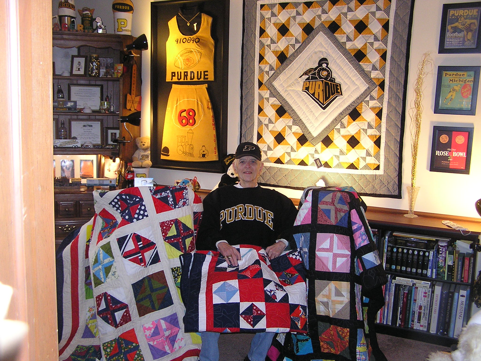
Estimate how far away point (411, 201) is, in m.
2.76
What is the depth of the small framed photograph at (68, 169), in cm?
365.0
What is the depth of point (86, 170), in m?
3.69
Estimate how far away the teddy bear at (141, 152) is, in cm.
371.5
